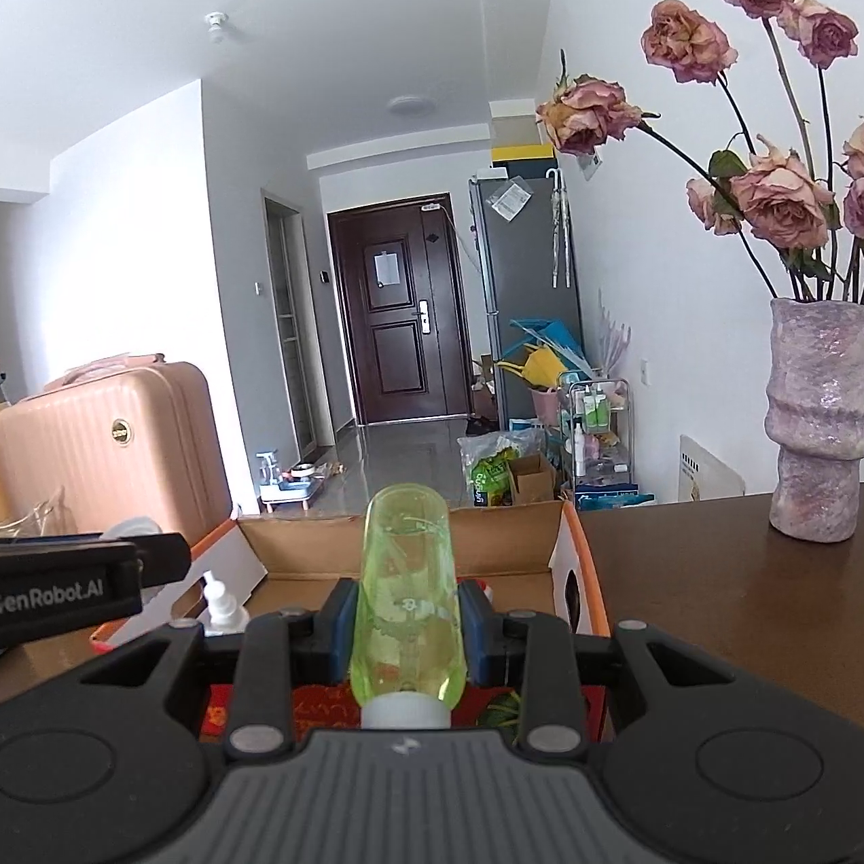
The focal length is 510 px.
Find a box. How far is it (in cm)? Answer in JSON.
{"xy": [532, 473], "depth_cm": 239.6}
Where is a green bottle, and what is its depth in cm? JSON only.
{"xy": [407, 666], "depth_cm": 10.8}
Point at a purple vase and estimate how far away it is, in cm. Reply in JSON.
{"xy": [822, 384], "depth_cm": 34.2}
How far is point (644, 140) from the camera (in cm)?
116.8
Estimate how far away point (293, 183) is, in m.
3.689
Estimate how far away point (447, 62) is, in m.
2.455
